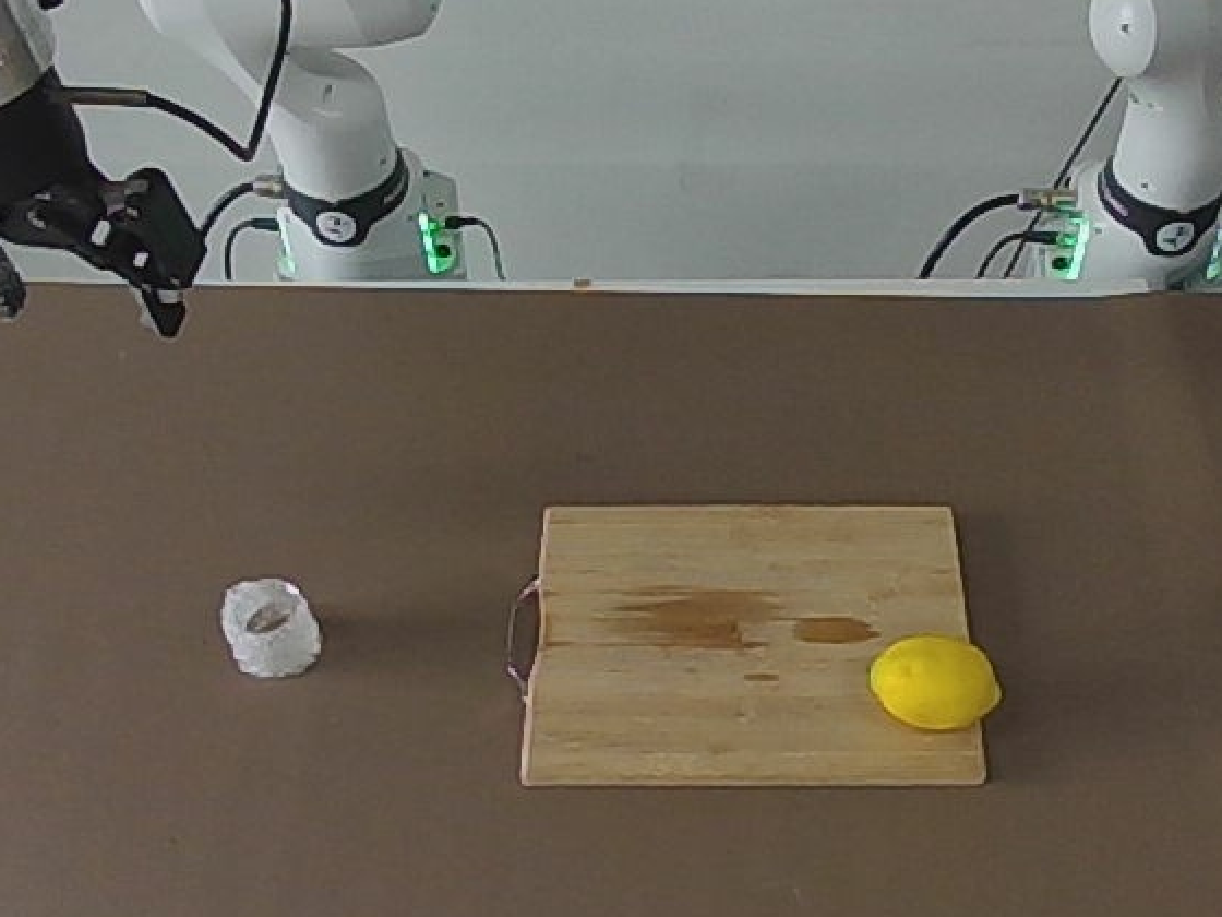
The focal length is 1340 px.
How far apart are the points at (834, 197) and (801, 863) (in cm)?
126.2
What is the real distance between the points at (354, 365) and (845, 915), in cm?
64.8
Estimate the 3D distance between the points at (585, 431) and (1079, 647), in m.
0.45
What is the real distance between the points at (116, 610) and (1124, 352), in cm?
87.8
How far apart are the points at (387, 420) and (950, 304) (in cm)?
52.3
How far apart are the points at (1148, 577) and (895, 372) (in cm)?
29.0
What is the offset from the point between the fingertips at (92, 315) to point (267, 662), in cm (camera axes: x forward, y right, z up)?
24.6, 1.2, -21.4
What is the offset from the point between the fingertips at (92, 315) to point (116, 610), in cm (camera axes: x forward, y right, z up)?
29.5, -12.1, -17.8
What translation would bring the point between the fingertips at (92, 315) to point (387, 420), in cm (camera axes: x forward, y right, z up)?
41.7, 5.7, -2.1
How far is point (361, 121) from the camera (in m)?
1.22
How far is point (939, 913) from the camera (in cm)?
90.2
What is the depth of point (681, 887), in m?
0.91
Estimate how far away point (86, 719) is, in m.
0.98
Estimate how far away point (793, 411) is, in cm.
117.0
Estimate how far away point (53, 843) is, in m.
0.93
